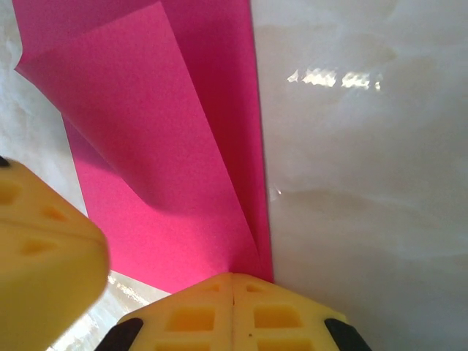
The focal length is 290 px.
**Question:** Give the lateral move that would center the gripper on the pink paper sheet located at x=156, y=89.
(1) 2 cm to the right
(2) 2 cm to the left
**Answer:** (2) 2 cm to the left

**Question:** Camera-to-pink paper sheet range?
(1) 16 cm
(2) 8 cm
(3) 4 cm
(4) 2 cm
**Answer:** (2) 8 cm

**Question:** In the wrist cam view, is the pink paper sheet up or down from where the gripper points, and by how much?
(1) 6 cm down
(2) 6 cm up
**Answer:** (2) 6 cm up

